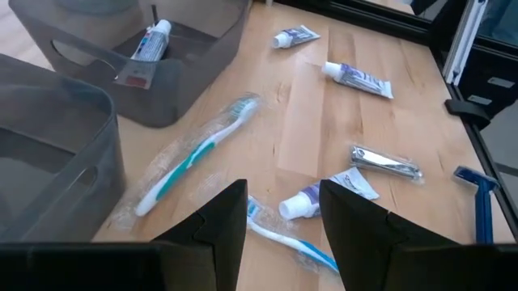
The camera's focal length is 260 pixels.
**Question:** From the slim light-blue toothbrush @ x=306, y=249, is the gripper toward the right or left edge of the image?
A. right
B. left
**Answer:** B. left

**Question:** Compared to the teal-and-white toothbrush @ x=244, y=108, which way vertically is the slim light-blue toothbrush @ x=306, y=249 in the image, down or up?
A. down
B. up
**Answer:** A. down

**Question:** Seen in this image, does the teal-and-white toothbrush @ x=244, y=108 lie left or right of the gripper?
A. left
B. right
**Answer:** A. left

